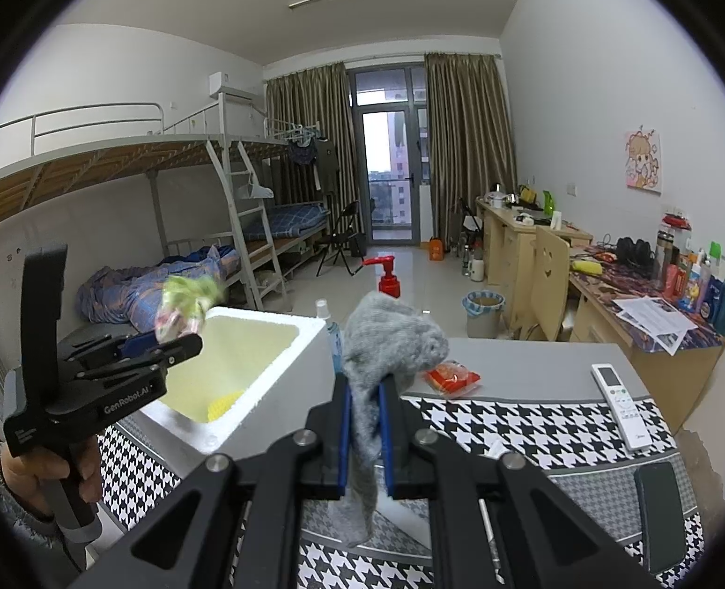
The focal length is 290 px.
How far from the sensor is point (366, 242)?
4.061m

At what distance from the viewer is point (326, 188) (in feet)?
11.406

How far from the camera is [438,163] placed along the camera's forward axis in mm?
3308

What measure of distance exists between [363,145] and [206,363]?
3.907 meters

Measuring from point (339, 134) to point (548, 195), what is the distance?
8.854 ft

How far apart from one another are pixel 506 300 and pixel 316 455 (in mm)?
2081

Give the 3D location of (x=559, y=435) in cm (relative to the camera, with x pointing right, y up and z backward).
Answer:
(26.3, -18.3, -28.0)

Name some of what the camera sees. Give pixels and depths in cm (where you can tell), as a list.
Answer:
- phone [661, 519]
- plastic bag [186, 308]: 21.1 cm
- foam box [312, 336]: 26.2 cm

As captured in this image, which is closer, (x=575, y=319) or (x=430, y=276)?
(x=575, y=319)

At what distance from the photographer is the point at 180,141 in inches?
52.47

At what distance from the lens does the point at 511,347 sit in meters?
0.475

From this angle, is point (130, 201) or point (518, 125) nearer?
point (130, 201)

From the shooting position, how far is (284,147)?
2.733m

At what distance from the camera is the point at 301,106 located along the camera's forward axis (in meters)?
3.379

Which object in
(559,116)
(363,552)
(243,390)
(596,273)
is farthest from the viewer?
(559,116)

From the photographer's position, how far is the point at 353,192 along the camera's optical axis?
3.724m

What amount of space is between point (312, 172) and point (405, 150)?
4.305ft

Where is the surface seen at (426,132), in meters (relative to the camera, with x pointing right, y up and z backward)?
(0.844, 2.176, -3.337)
